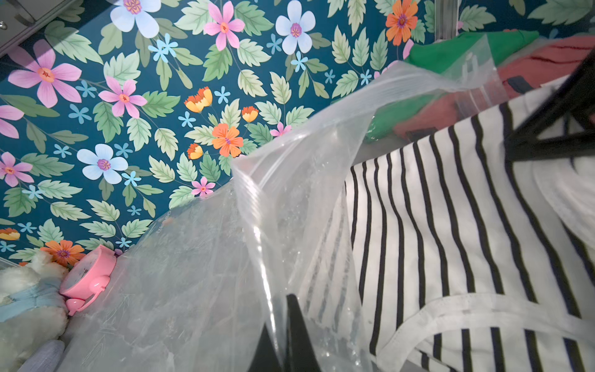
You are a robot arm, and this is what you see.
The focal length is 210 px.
**Question:** whether point <382, 287> is farther from the viewer than the slippery vacuum bag at <193, 274>
**Answer:** No

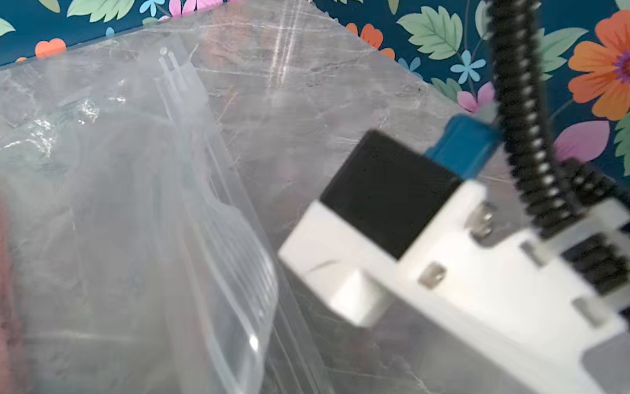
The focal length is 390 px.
**Question:** whether the vacuum bag at <103, 224> is farther from the viewer than point <73, 304>
**Answer:** Yes

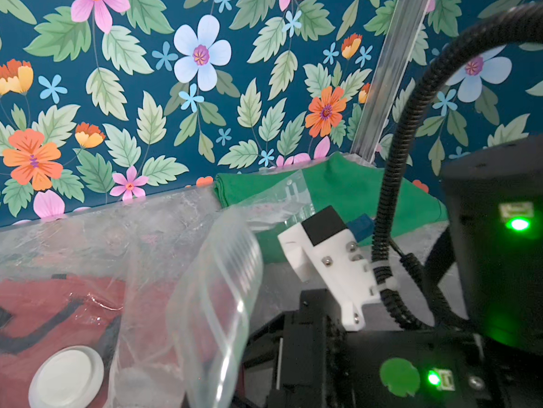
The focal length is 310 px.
**Question:** whether point <257, 120> is farther from the viewer than point <197, 36>
**Answer:** Yes

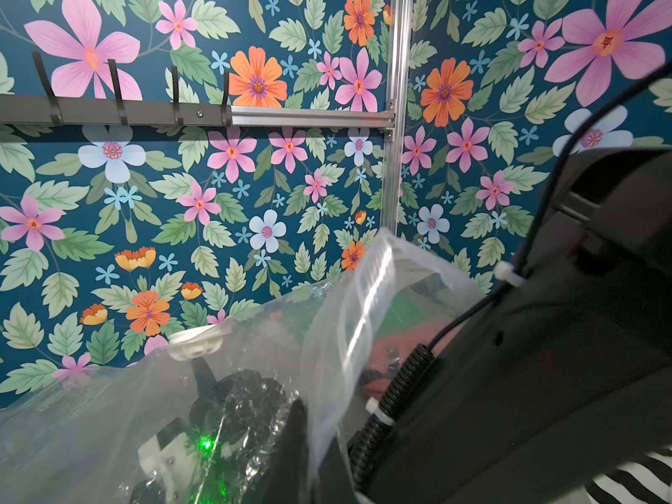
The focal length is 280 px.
**Question:** whether point <245, 198> is farther from the viewer than point <147, 74>
**Answer:** Yes

